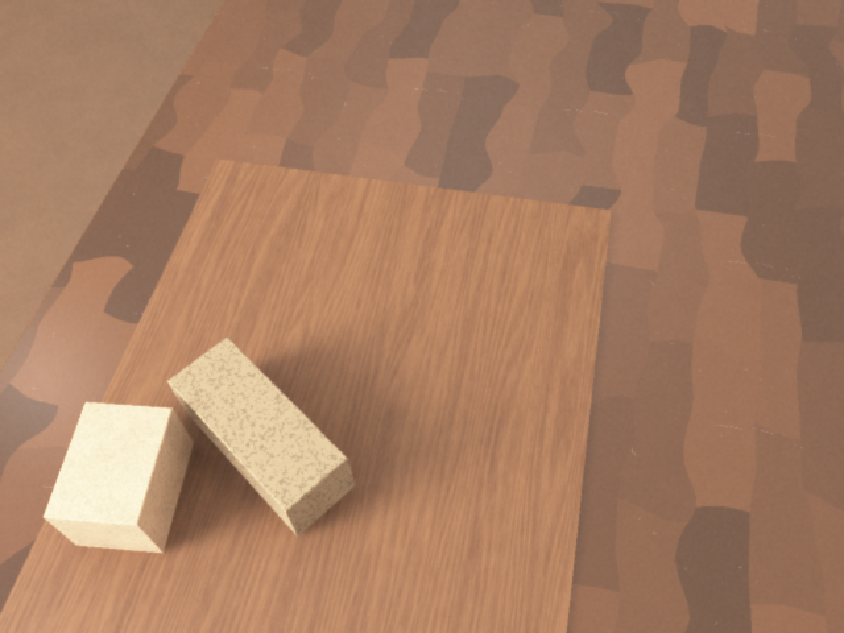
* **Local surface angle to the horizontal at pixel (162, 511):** 90 deg
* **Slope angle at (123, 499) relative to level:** 0 deg
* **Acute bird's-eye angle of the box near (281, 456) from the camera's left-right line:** 46 deg
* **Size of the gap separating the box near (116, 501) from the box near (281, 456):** 10 millimetres
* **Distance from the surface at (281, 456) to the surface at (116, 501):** 104 millimetres
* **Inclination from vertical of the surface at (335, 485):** 0 deg
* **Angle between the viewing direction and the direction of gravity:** 34 deg
